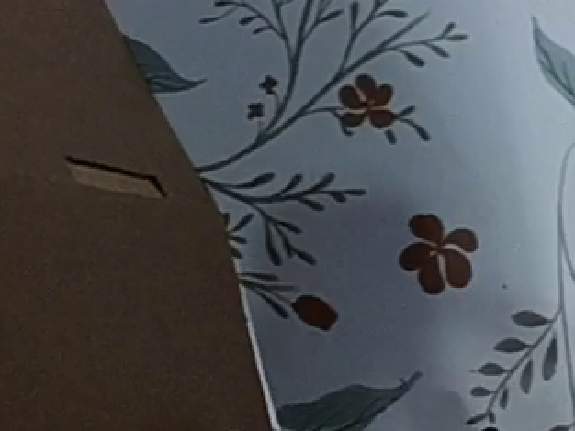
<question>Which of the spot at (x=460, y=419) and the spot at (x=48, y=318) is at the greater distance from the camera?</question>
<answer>the spot at (x=460, y=419)</answer>
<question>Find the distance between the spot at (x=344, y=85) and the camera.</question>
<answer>13.5 centimetres</answer>
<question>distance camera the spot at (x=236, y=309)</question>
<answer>13.2 centimetres</answer>
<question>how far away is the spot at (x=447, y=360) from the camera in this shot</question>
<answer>12.9 centimetres</answer>
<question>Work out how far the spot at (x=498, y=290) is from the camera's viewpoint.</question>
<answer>12.7 centimetres</answer>
